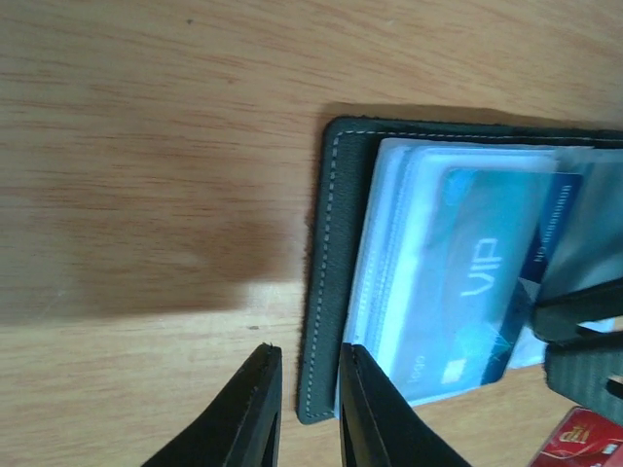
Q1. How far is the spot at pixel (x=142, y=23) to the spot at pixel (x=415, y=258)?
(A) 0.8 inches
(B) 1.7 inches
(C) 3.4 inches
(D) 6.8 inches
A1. (C) 3.4 inches

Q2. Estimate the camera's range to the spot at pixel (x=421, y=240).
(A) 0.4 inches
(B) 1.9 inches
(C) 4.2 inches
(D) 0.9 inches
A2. (C) 4.2 inches

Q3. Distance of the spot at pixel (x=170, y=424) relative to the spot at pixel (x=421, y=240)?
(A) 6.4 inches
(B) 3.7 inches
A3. (B) 3.7 inches

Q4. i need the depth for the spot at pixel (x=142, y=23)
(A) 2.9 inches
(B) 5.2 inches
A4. (A) 2.9 inches

